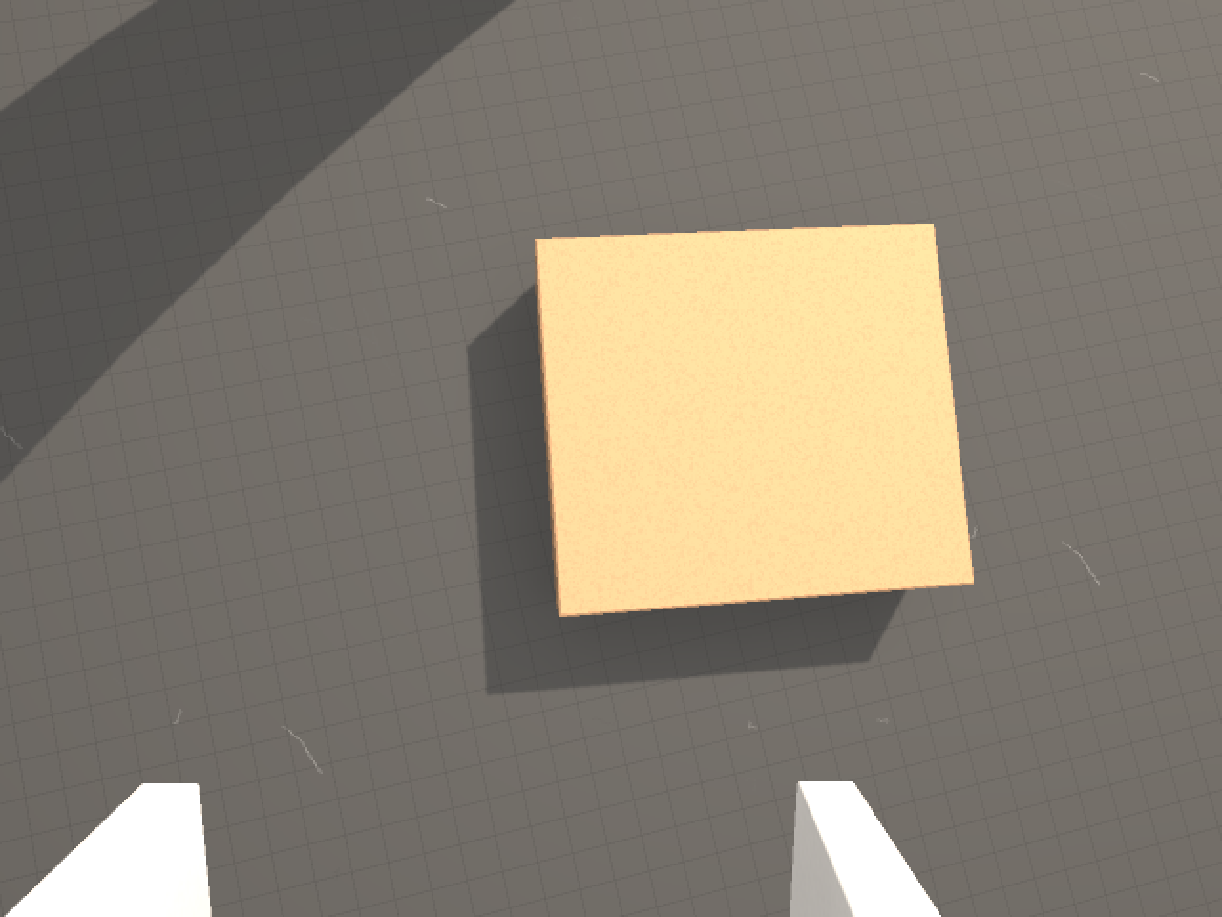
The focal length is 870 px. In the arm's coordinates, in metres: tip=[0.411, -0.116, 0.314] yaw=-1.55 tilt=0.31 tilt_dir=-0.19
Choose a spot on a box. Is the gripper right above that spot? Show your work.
Box: at (747, 417)
Where the gripper would land: (527, 640)
Gap right in the image ≈ 0.078 m
Gap up in the image ≈ 0.083 m
Image right, in the arm's axes = (cos(yaw), sin(yaw)) = (cos(-1.55), sin(-1.55)) = (0.021, -1.000)
Image up, in the arm's axes = (-sin(yaw), cos(yaw)) = (1.000, 0.021)
Move = gap right * image right + gap up * image up = 0.078 * (0.021, -1.000) + 0.083 * (1.000, 0.021) = (0.085, -0.076) m
Goal = tip + move = (0.411, -0.116) + (0.085, -0.076) = (0.496, -0.192) m
Length of the move = sqrt(0.085^2 + (-0.076)^2) = 0.114 m
Lined up (within 0.02 m)? 0.114 >= 0.02, so no
